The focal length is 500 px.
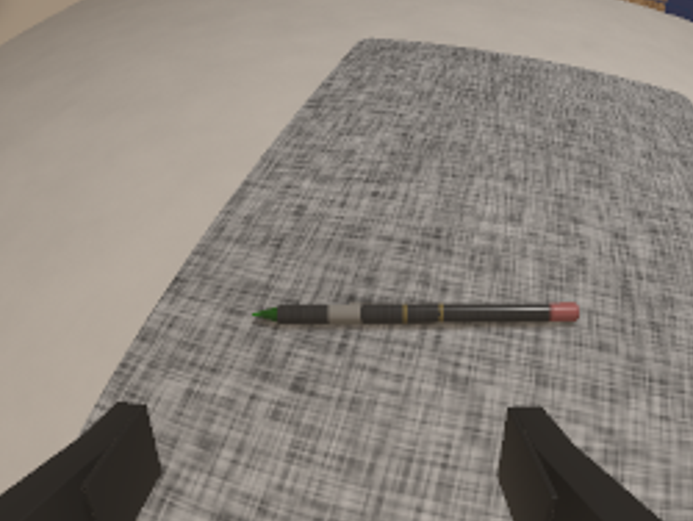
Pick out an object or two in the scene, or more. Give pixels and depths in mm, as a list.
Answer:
- pen (422, 314): 185 mm

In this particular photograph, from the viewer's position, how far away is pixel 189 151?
297mm

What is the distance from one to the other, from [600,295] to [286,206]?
6.04 inches

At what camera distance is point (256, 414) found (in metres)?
0.166

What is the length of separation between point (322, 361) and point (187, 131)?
20.9 cm

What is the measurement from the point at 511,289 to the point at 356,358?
0.072 meters

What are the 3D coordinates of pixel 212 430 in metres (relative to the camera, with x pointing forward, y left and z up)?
(0.162, 0.048, -0.059)

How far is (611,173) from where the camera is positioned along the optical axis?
256mm

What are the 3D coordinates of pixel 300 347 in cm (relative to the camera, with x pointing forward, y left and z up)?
(18.6, 1.7, -3.3)

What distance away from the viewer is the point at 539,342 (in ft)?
0.590

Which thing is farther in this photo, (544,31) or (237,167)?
(544,31)

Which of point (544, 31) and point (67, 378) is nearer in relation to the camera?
point (67, 378)

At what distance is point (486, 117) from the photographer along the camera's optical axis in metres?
0.300

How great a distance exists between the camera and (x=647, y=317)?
0.184m

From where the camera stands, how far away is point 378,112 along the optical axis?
0.309 meters

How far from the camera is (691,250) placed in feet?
0.690

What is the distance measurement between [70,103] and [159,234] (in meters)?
0.241
